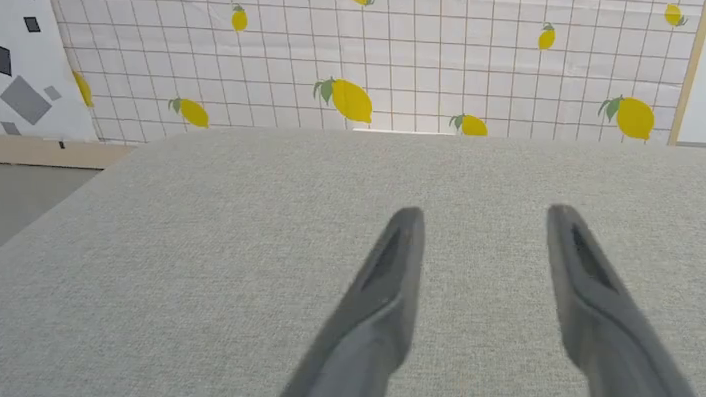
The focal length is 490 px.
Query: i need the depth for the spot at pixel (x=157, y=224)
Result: about 39.0 centimetres
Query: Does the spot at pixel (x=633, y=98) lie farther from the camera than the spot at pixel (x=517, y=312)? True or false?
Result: true
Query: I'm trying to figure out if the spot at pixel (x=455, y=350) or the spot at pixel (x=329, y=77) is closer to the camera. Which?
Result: the spot at pixel (x=455, y=350)
